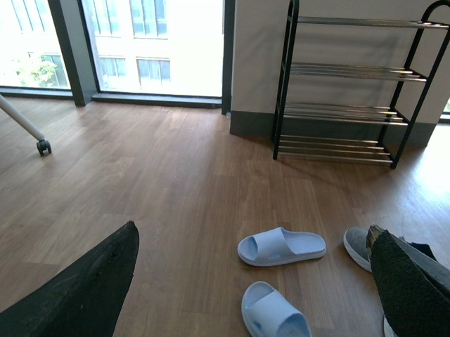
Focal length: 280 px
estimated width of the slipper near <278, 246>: 9.0 cm
